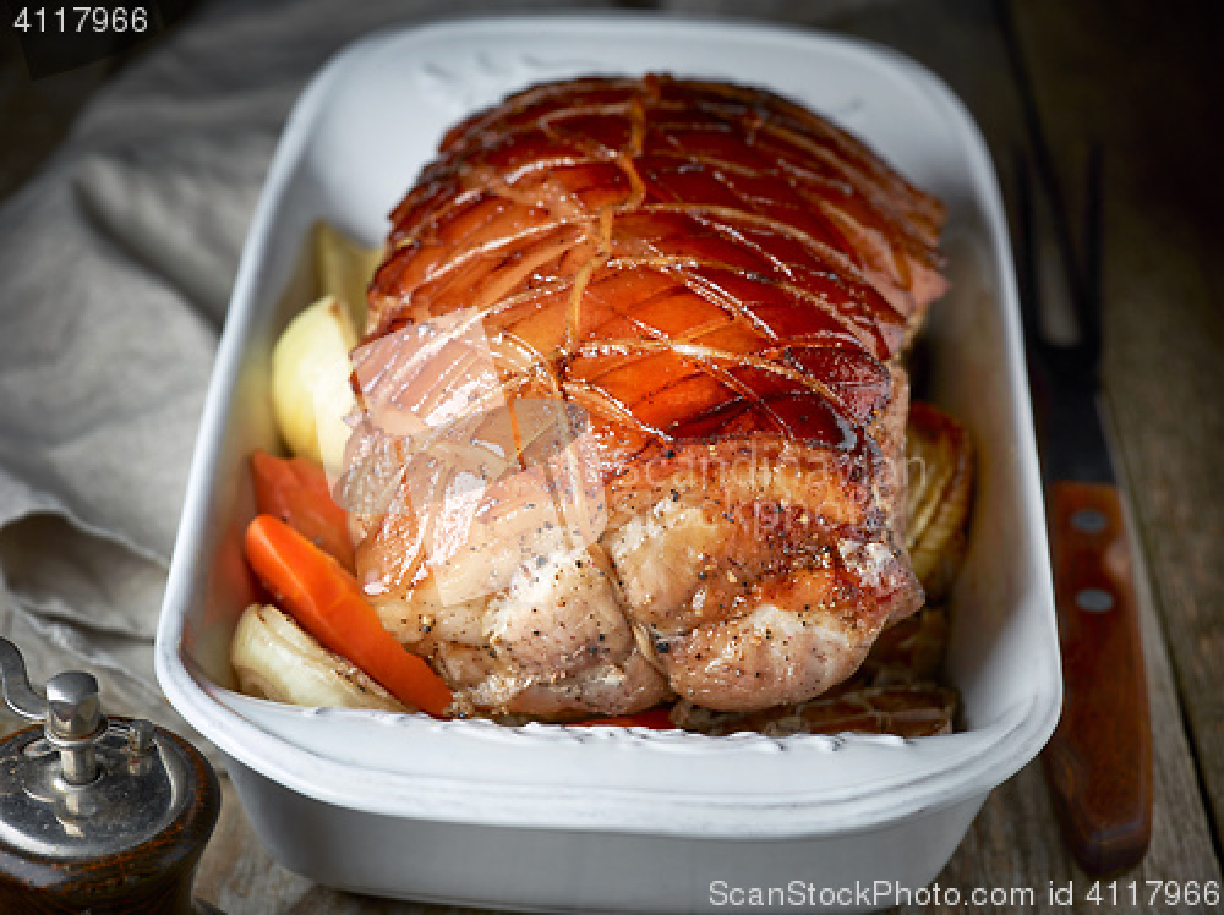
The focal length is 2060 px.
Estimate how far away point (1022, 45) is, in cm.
89.1
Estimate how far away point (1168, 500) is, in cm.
69.0
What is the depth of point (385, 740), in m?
0.483
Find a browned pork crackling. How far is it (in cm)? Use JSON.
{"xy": [642, 400], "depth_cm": 51.3}
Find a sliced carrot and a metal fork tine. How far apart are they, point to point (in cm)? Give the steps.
Sliced carrot: pixel (339, 612), depth ≈ 54.3 cm
Metal fork tine: pixel (1071, 265), depth ≈ 73.5 cm
Gap across the image ≈ 25.9 cm
Depth gap = 73.5 - 54.3 = 19.2 cm
Total distance = √(gap across the image² + depth gap²) = √(25.9² + 19.2²) = 32.2 cm
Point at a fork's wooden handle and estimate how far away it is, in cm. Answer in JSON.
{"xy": [1097, 683], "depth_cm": 57.5}
